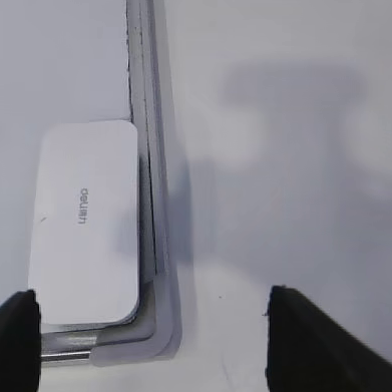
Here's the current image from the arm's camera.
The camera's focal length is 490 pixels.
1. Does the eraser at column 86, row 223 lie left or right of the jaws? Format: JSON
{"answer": "left"}
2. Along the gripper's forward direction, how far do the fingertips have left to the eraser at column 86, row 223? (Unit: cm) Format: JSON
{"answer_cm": 15.9}
